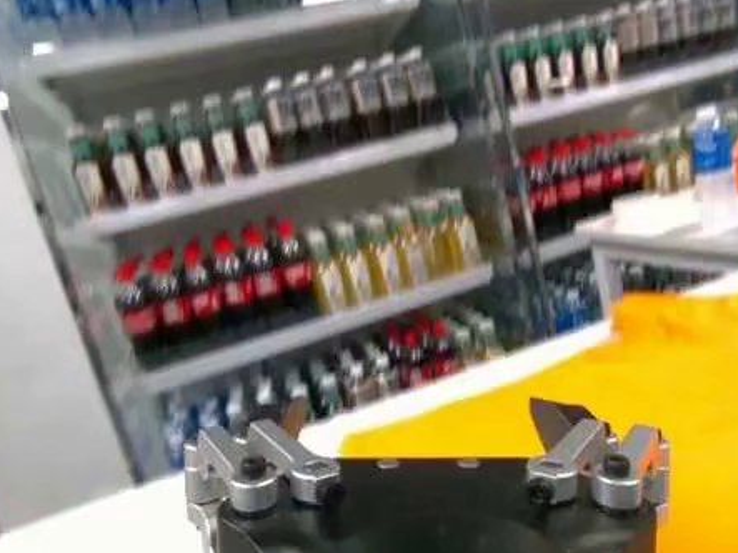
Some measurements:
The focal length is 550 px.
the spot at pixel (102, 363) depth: 1135 millimeters
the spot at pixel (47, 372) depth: 1359 millimeters
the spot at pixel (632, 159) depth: 1265 millimeters
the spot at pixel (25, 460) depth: 1370 millimeters
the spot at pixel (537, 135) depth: 1394 millimeters
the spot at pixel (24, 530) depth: 435 millimeters
